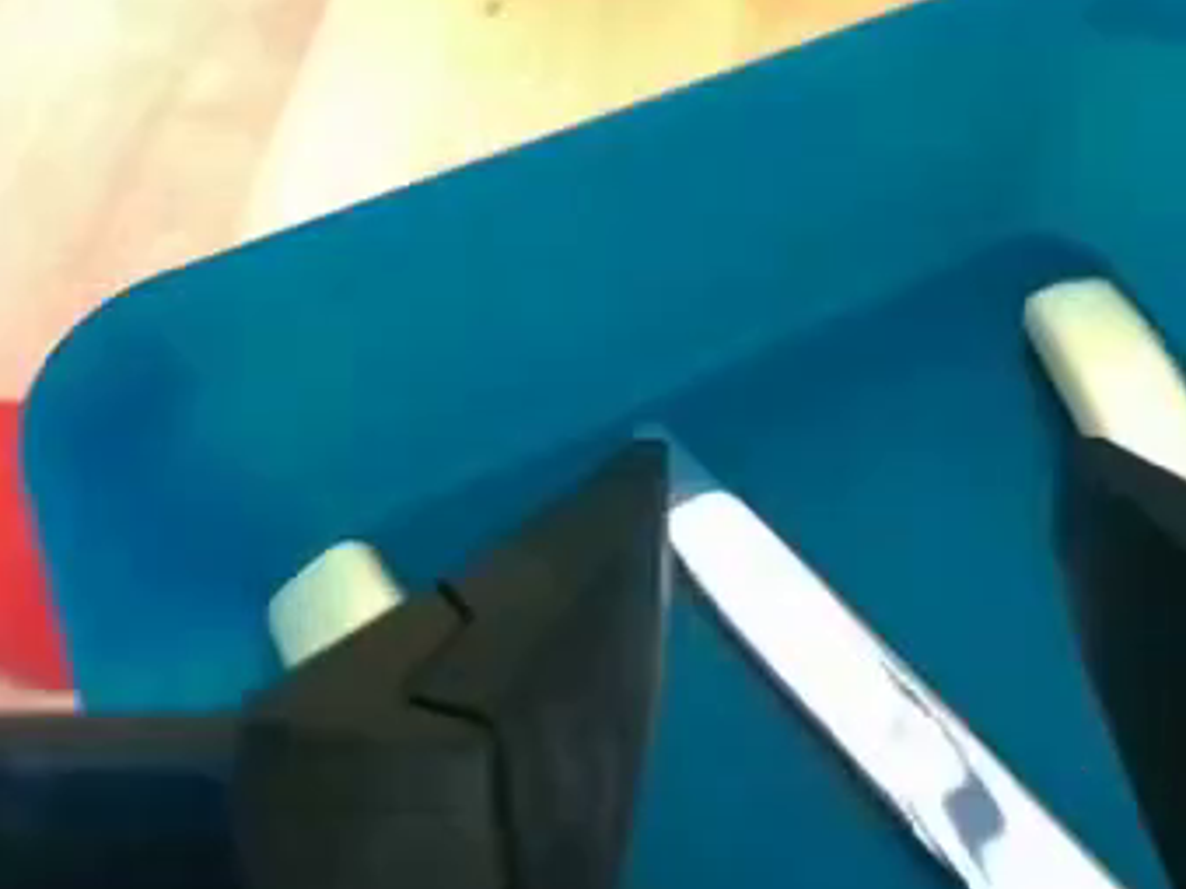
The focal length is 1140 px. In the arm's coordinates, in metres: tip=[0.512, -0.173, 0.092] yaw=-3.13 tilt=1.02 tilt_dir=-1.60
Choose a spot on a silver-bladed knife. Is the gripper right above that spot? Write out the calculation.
Silver-bladed knife: at (834, 673)
Where the gripper would land: (785, 748)
Gap right in the picture ≈ 0.008 m
Gap up in the picture ≈ 0.010 m
Picture right, in the arm's axes = (cos(yaw), sin(yaw)) = (cos(-3.13), sin(-3.13)) = (-1.000, -0.012)
Picture up, in the arm's axes = (-sin(yaw), cos(yaw)) = (0.012, -1.000)
Move = gap right × picture right + gap up × picture up = 0.008 × (-1.000, -0.012) + 0.010 × (0.012, -1.000) = (-0.008, -0.010) m
Target = tip + move = (0.512, -0.173) + (-0.008, -0.010) = (0.504, -0.183) m
Distance to move = √((-0.008)² + (-0.010)²) = 0.013 m
Lined up (within 0.02 m)? 0.013 < 0.02, so yes
